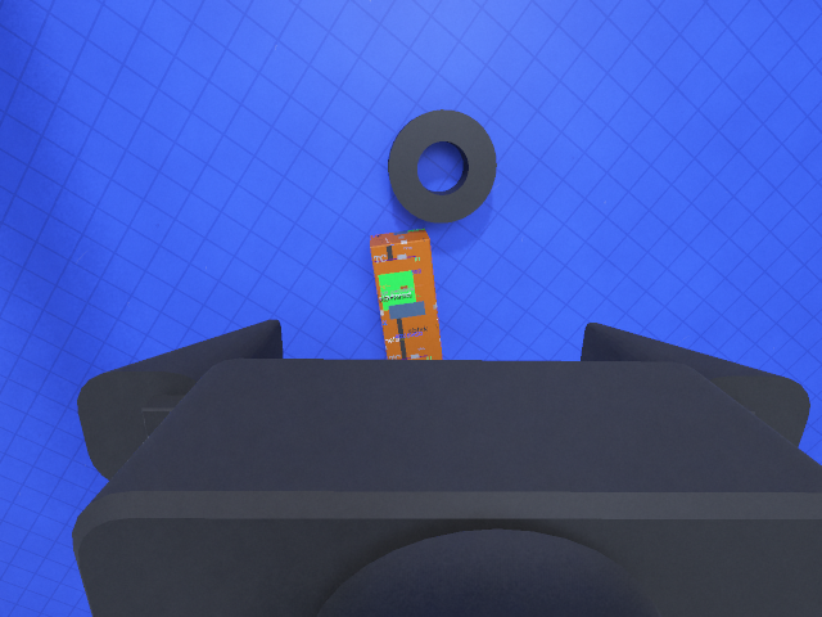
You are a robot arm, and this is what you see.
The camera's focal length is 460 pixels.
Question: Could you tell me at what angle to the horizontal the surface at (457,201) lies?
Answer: ~0°

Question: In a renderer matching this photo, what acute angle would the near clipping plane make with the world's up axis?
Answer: ~69°

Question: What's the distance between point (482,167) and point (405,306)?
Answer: ~99 millimeters

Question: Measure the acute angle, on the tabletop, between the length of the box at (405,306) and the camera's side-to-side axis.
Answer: ~83°

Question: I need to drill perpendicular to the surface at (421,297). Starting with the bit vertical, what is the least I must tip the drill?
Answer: ~0°

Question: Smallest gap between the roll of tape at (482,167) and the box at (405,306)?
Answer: ~8 millimeters

